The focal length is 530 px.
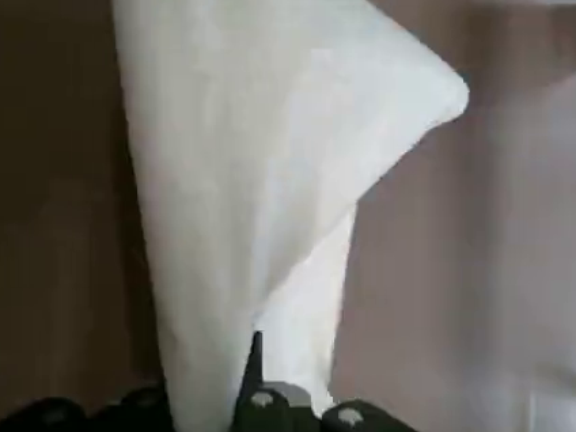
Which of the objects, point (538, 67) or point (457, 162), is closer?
point (457, 162)

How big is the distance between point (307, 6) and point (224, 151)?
5.4 cm

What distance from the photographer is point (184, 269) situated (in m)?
0.127

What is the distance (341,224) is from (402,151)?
0.067m

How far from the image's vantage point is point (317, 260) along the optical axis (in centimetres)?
22.4

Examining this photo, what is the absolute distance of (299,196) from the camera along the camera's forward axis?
149 mm

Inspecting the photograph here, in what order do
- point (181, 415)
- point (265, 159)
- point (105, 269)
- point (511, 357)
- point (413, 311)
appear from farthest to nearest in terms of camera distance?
1. point (511, 357)
2. point (413, 311)
3. point (105, 269)
4. point (265, 159)
5. point (181, 415)

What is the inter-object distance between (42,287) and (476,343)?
48.2 cm

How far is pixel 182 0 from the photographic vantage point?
0.128 meters

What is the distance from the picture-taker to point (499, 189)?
56.8cm

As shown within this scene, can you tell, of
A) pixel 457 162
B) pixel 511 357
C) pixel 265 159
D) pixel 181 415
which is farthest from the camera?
pixel 511 357

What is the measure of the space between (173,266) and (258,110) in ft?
0.152

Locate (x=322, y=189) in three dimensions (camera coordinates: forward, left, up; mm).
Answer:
(155, -10, 8)

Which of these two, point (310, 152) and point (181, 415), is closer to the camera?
point (181, 415)

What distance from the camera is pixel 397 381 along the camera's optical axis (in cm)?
43.4

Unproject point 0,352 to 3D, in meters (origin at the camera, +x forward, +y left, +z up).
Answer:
(0.182, 0.102, -0.049)

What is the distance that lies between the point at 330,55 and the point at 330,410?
0.323ft

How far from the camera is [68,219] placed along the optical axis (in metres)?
0.196

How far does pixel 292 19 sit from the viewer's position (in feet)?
0.486

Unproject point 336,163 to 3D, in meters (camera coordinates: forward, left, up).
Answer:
(0.158, -0.014, 0.016)

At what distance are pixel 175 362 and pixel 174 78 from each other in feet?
0.225

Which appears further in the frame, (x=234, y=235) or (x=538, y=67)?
(x=538, y=67)

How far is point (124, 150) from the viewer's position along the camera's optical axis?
21.1cm
